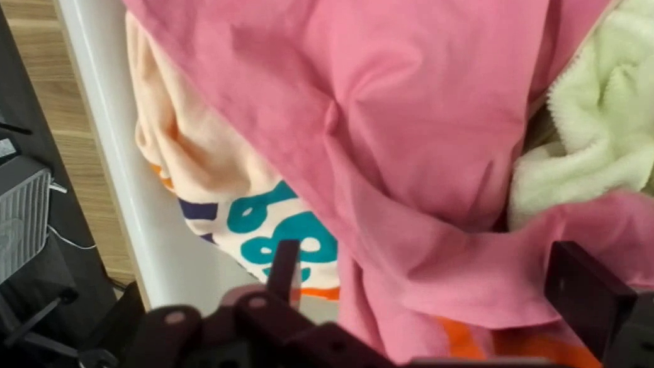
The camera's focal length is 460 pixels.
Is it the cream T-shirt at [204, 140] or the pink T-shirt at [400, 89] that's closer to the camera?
The pink T-shirt sits closer.

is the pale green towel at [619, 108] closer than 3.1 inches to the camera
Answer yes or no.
No

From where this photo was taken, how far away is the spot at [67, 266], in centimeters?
About 237.4 centimeters.

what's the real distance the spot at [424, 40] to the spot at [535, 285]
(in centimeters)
Straight line: 9.9 centimeters.

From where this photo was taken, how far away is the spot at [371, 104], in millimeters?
I'd say 185 millimeters.

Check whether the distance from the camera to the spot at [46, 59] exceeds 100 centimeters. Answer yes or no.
No

